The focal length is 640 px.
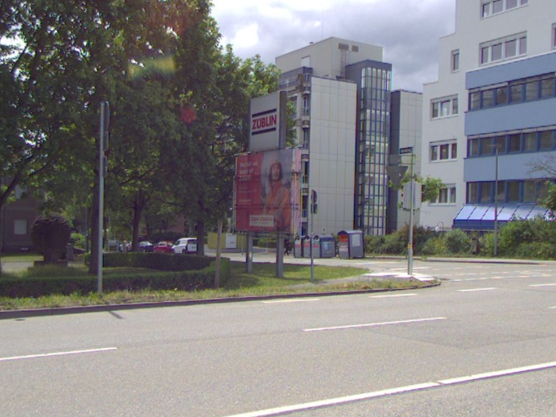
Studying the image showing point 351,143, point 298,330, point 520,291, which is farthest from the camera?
point 351,143

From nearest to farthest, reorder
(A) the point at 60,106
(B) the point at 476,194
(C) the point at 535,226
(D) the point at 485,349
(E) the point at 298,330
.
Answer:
(D) the point at 485,349 → (E) the point at 298,330 → (A) the point at 60,106 → (C) the point at 535,226 → (B) the point at 476,194

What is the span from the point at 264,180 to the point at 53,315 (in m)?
15.2

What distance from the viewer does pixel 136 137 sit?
2068 cm

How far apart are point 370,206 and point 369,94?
491 inches

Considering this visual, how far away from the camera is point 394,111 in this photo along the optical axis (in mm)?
77987

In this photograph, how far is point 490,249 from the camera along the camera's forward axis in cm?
4038

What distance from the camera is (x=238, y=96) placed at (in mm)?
29331

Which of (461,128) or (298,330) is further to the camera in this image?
(461,128)

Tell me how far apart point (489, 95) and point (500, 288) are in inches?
1574

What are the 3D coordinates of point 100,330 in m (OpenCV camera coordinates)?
(-2.44, 1.62, 8.59)

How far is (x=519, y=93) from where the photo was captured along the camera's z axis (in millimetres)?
50999

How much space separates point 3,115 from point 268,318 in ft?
38.2

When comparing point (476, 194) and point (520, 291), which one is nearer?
point (520, 291)

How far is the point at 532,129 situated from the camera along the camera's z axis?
164ft

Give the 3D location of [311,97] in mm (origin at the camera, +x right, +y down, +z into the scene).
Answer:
(3506, -11523, 70448)

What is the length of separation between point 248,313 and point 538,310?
16.8 feet

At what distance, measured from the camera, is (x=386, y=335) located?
8.75 m

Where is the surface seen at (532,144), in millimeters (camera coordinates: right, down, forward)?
(18496, -4464, 49909)

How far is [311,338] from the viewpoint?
8.44 metres

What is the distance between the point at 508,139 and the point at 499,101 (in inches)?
246

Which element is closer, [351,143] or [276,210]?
[276,210]

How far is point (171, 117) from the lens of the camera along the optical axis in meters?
23.7
